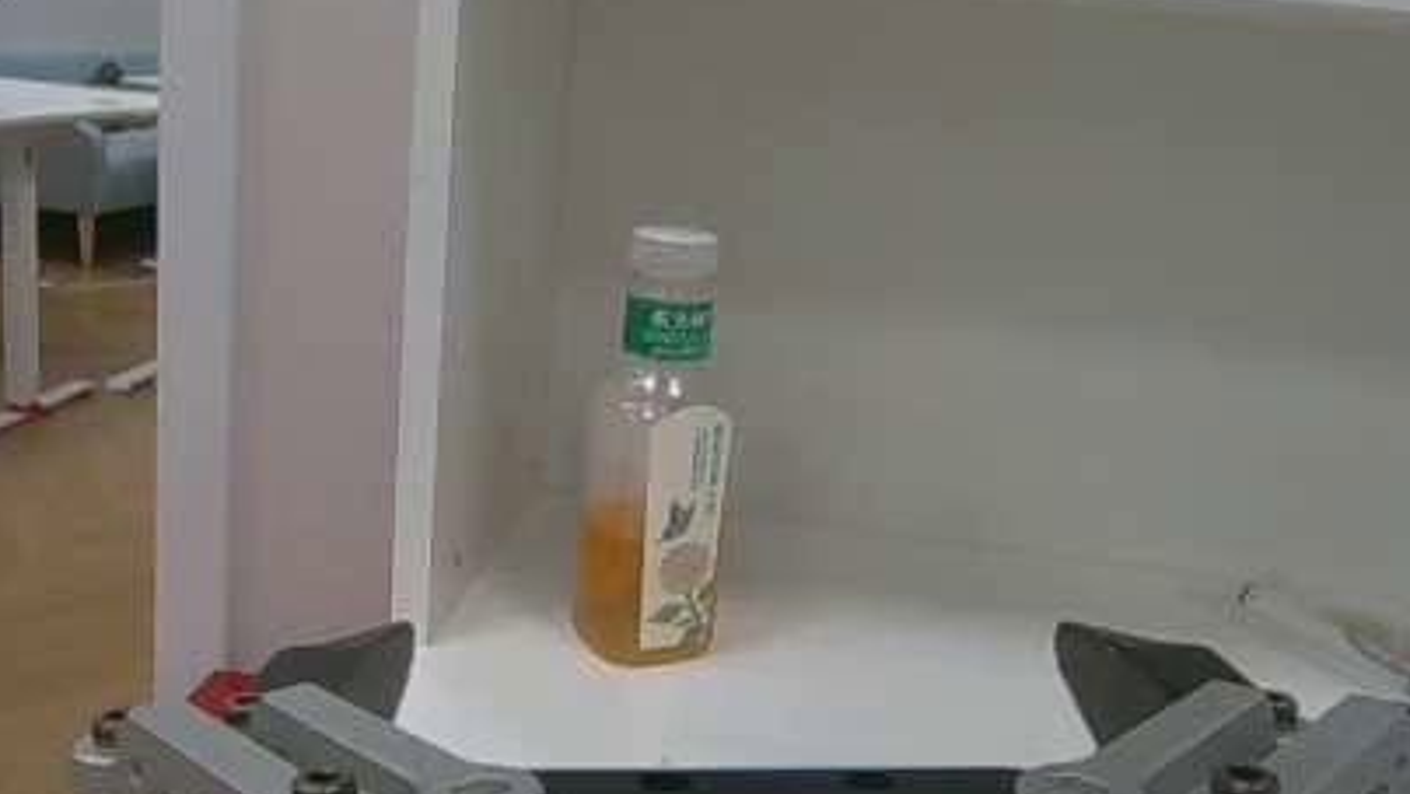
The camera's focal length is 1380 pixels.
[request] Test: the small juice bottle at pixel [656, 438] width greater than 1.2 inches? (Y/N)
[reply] Y
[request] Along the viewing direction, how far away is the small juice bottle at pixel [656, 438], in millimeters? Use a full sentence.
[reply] Looking through the camera, the small juice bottle at pixel [656, 438] is about 622 millimeters away.
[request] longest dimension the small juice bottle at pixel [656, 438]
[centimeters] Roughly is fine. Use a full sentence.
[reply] The length of the small juice bottle at pixel [656, 438] is about 20 centimeters.
